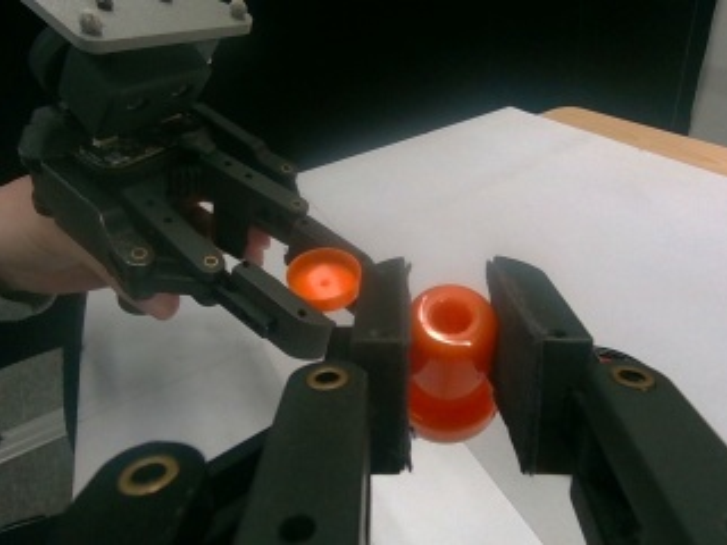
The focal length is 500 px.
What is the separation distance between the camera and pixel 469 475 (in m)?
0.216

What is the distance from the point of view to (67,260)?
0.723 feet

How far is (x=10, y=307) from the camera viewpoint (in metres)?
0.249

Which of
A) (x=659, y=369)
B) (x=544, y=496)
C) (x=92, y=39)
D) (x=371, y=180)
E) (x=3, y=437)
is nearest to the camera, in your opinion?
(x=92, y=39)

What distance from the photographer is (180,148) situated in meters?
0.198

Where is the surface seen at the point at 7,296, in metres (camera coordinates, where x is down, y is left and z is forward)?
(0.011, 0.166, 0.245)

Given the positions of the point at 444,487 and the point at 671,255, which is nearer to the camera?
the point at 444,487

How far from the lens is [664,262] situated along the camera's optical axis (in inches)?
12.16

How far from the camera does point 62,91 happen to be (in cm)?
17.2

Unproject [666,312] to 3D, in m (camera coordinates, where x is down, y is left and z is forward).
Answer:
(0.023, -0.177, 0.273)

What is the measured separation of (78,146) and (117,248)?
0.046m

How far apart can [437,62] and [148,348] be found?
0.711 m

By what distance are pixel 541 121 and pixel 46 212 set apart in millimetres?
498

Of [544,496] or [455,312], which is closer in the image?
[455,312]

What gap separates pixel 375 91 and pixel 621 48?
27.28 inches

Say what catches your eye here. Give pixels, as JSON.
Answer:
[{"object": "small orange bottle", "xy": [450, 359]}]

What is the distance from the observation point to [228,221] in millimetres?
220

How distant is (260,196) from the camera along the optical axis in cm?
20.0
